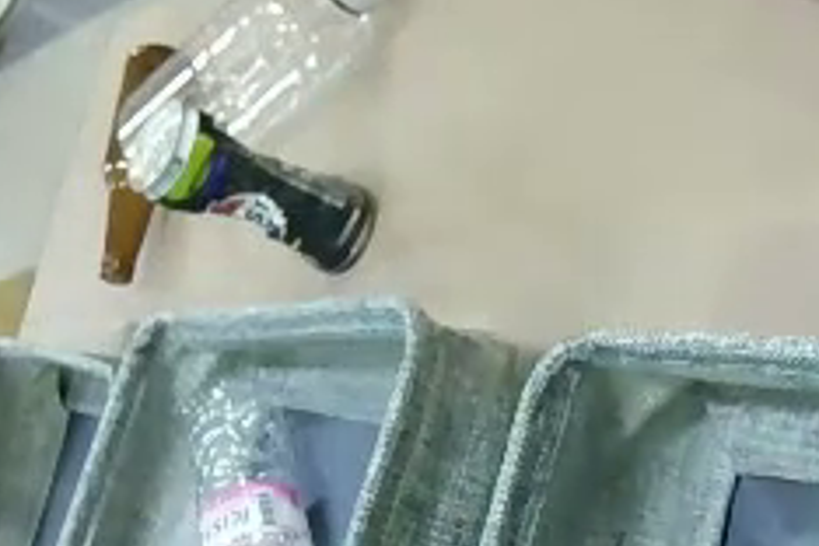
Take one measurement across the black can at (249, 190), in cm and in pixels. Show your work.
Physical span ~ 14.8 cm
Edges: (128, 133), (365, 245)
Apparent span = sqrt((365 - 128)**2 + (245 - 133)**2) = 262 px
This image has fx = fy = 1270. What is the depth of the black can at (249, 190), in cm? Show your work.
Distance = focal length * physical span / apparent span = 1270 * 14.8 / 262 = 71.7 cm
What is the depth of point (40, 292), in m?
1.128
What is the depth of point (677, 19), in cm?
56.6
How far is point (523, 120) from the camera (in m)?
0.635
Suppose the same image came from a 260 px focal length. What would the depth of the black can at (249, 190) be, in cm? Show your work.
Distance = focal length * physical span / apparent span = 260 * 14.8 / 262 = 14.7 cm
